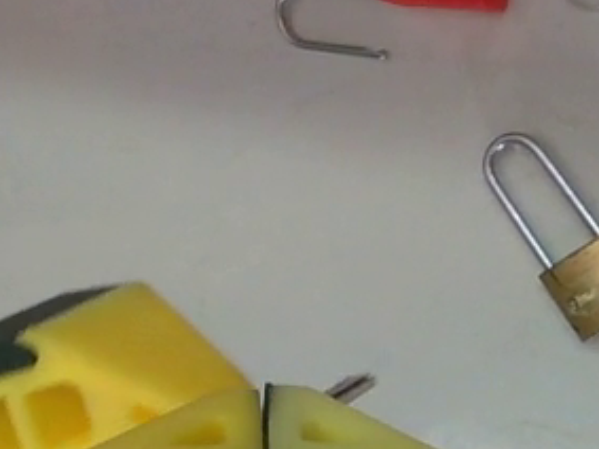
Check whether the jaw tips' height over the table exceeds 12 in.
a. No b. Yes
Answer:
a
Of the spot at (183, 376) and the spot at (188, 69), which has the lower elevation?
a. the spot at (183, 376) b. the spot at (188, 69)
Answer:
b
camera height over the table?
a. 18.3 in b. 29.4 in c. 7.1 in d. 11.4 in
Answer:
d
